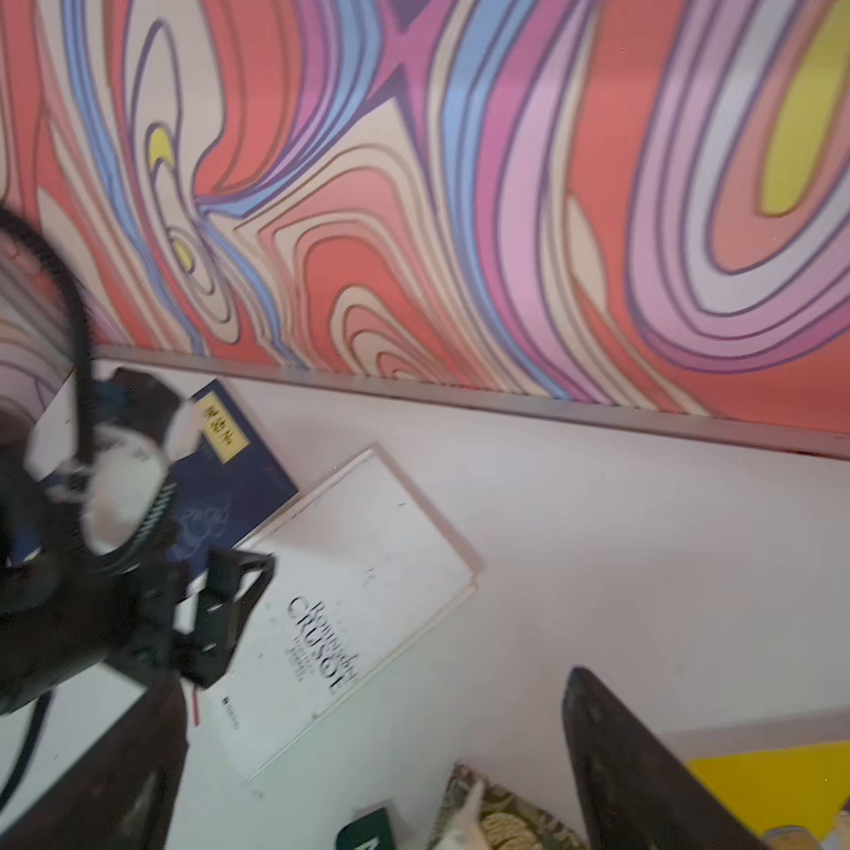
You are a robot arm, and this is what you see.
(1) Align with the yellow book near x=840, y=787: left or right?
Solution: right
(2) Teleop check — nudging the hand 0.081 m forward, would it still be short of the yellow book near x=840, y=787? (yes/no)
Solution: Yes.
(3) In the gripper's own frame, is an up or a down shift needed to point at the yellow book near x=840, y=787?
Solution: Down.
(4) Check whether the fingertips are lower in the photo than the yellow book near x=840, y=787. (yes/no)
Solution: No.
